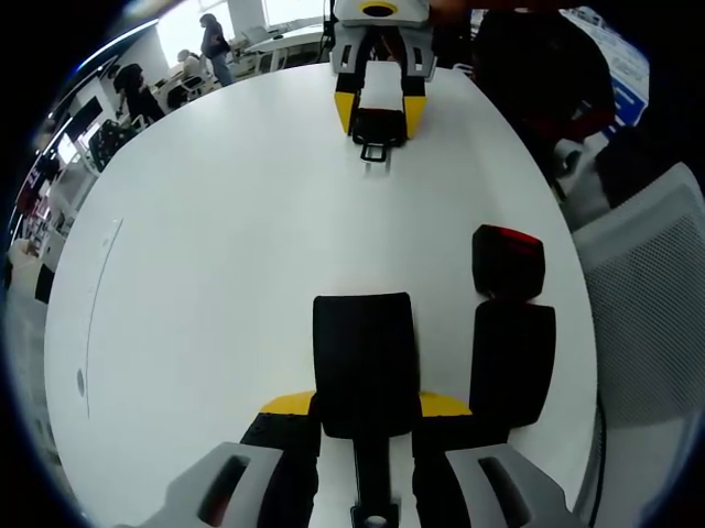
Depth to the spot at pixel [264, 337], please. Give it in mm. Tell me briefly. The z-distance from the camera to the spot at pixel [264, 337] is 137 mm.
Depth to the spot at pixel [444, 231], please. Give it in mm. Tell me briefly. The z-distance from the camera to the spot at pixel [444, 231] is 163 mm.
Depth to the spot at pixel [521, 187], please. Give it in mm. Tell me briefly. The z-distance from the camera to the spot at pixel [521, 187] is 184 mm.
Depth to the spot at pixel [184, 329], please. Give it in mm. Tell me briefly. The z-distance from the camera to the spot at pixel [184, 329] is 138 mm.
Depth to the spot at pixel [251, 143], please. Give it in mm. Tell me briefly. The z-distance from the camera to the spot at pixel [251, 143] is 216 mm.
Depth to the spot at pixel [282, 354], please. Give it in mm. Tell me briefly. The z-distance from the camera to the spot at pixel [282, 354] is 133 mm.
